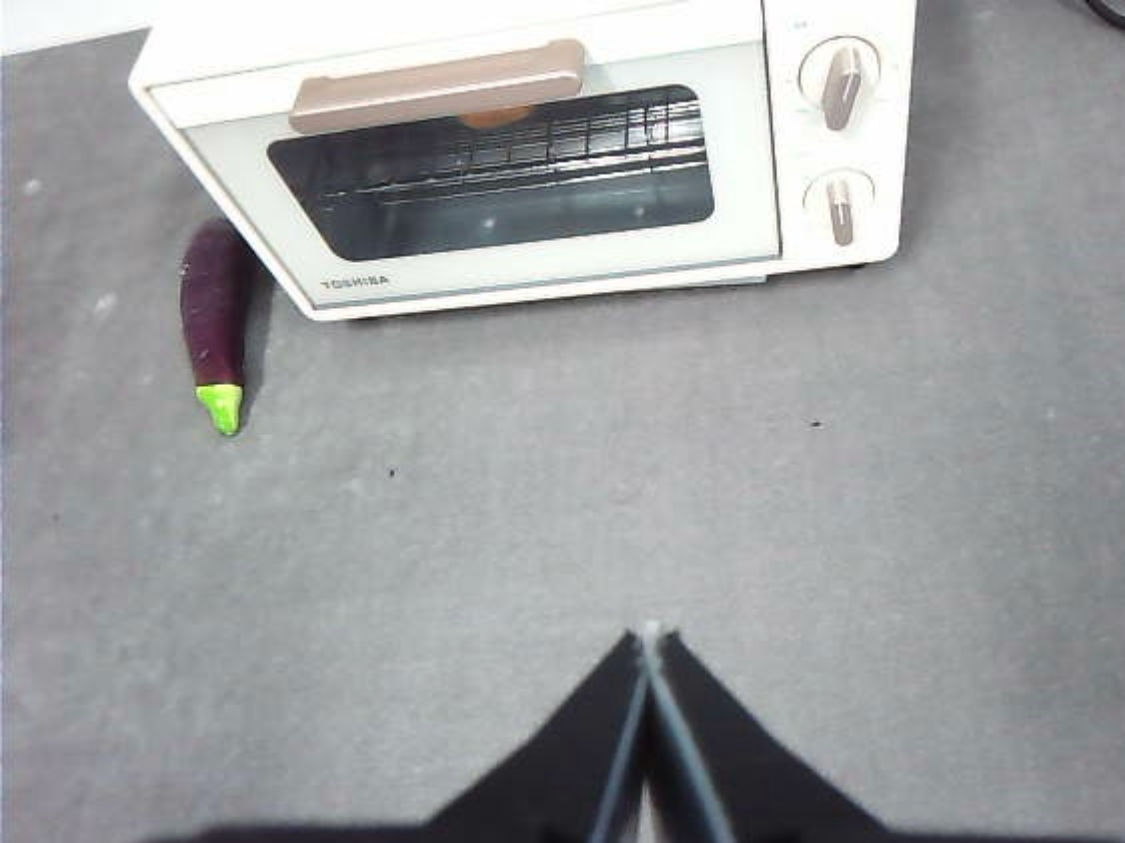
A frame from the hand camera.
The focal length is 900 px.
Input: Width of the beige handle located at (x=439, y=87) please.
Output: ~23 millimetres
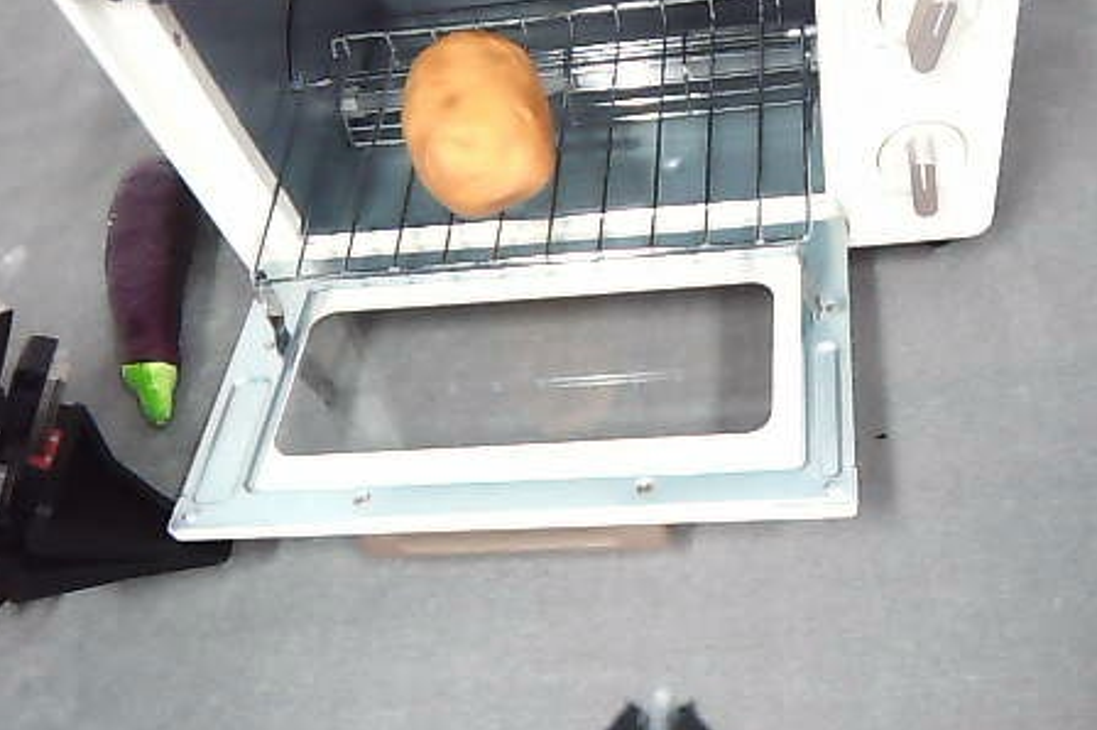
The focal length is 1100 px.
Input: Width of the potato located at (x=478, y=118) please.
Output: ~64 millimetres
